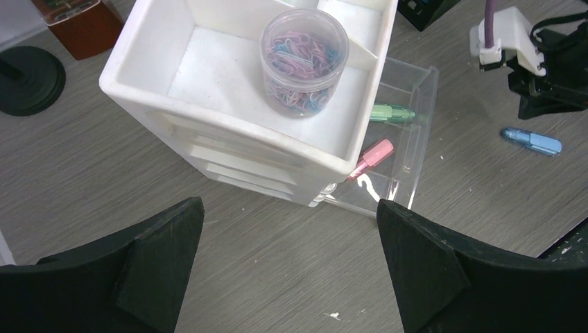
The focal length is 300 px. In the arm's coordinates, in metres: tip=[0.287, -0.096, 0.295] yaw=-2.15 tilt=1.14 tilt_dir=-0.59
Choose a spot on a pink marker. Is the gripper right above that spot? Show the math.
Pink marker: pixel (378, 152)
Going straight down, the gripper lands at: (286, 234)
Offset right in the image ≈ 0.131 m
Offset up in the image ≈ 0.111 m
Image right, in the arm's axes = (cos(yaw), sin(yaw)) = (cos(-2.15), sin(-2.15)) = (-0.547, -0.837)
Image up, in the arm's axes = (-sin(yaw), cos(yaw)) = (0.837, -0.547)
Move = offset right × image right + offset up × image up = 0.131 × (-0.547, -0.837) + 0.111 × (0.837, -0.547) = (0.021, -0.170) m
New position = tip + move = (0.287, -0.096) + (0.021, -0.170) = (0.308, -0.266) m
Length of the move = √(0.021² + (-0.170)²) = 0.171 m
Lined up (within 0.02 m)? 0.171 ≥ 0.02, so no
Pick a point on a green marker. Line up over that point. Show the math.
Green marker: pixel (386, 112)
Going straight down, the gripper lands at: (286, 234)
Offset right in the image ≈ 0.146 m
Offset up in the image ≈ 0.173 m
Image right, in the arm's axes = (cos(yaw), sin(yaw)) = (cos(-2.15), sin(-2.15)) = (-0.547, -0.837)
Image up, in the arm's axes = (-sin(yaw), cos(yaw)) = (0.837, -0.547)
Move = offset right × image right + offset up × image up = 0.146 × (-0.547, -0.837) + 0.173 × (0.837, -0.547) = (0.065, -0.217) m
New position = tip + move = (0.287, -0.096) + (0.065, -0.217) = (0.352, -0.313) m
Length of the move = √(0.065² + (-0.217)²) = 0.227 m
Lined up already (within 0.02 m)? 0.227 ≥ 0.02, so no
